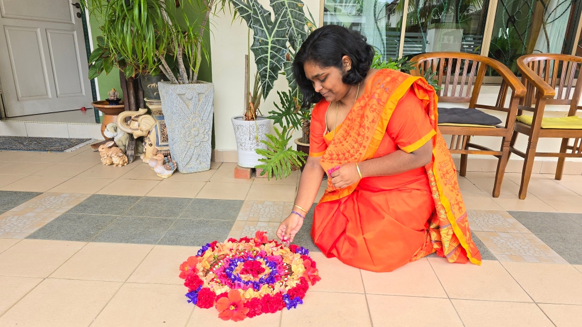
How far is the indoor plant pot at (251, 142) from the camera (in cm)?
249.6
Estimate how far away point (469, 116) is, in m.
2.131
